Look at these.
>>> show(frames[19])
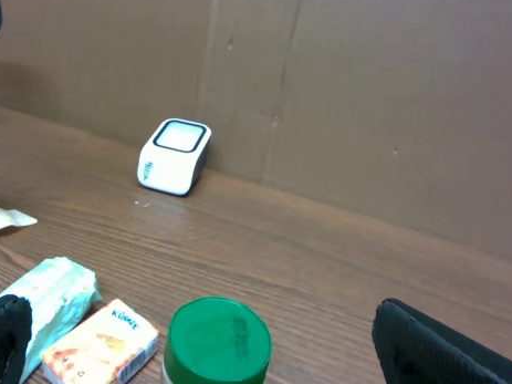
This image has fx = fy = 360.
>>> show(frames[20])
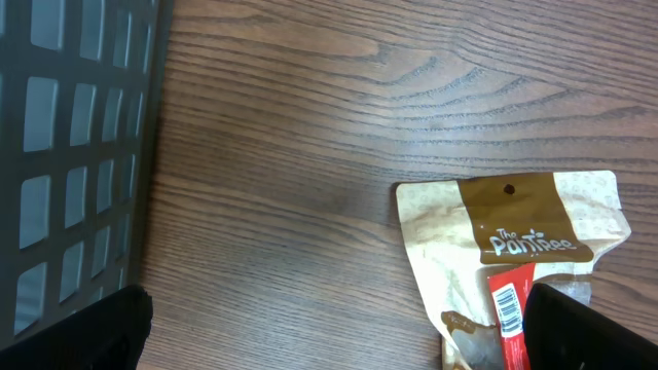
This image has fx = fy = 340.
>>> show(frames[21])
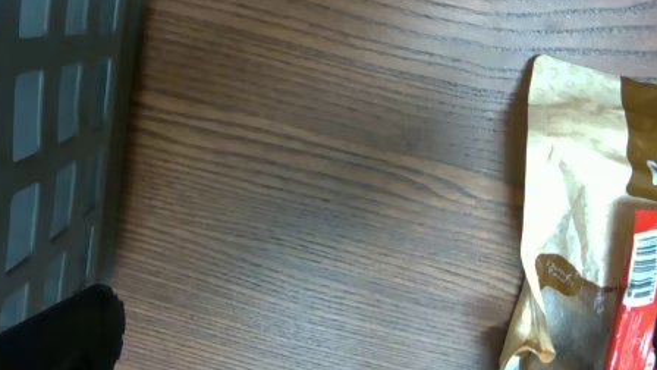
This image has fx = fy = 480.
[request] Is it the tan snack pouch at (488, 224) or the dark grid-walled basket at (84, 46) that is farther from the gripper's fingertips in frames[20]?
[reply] the tan snack pouch
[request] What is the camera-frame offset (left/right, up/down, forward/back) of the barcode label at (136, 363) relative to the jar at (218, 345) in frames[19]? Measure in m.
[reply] left by 0.060 meters, then down by 0.041 meters, then forward by 0.060 meters
